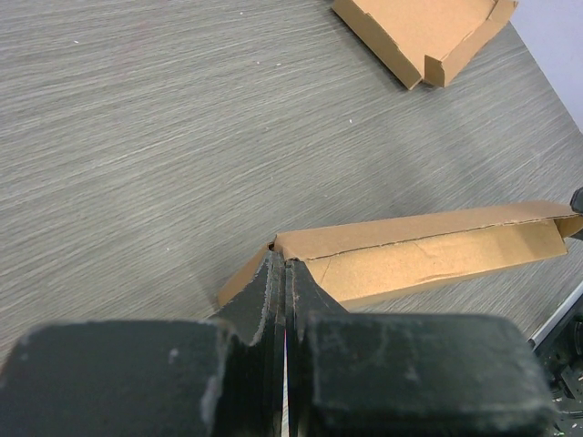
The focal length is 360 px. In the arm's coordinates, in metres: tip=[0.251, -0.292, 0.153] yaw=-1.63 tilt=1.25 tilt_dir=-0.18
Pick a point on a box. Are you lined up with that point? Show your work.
Box: at (373, 261)
Going straight down, the gripper lands at: (222, 303)
Error right in the picture ≈ 0.046 m
Error up in the picture ≈ 0.005 m
Picture right, in the arm's axes = (cos(yaw), sin(yaw)) = (cos(-1.63), sin(-1.63)) = (-0.059, -0.998)
Picture up, in the arm's axes = (-sin(yaw), cos(yaw)) = (0.998, -0.059)
Move = error right · picture right + error up · picture up = 0.046 · (-0.059, -0.998) + 0.005 · (0.998, -0.059) = (0.002, -0.046) m
Target = tip + move = (0.251, -0.292) + (0.002, -0.046) = (0.253, -0.338) m
Distance to move = √(0.002² + (-0.046)²) = 0.046 m
Lined up (within 0.02 m)? 0.046 ≥ 0.02, so no
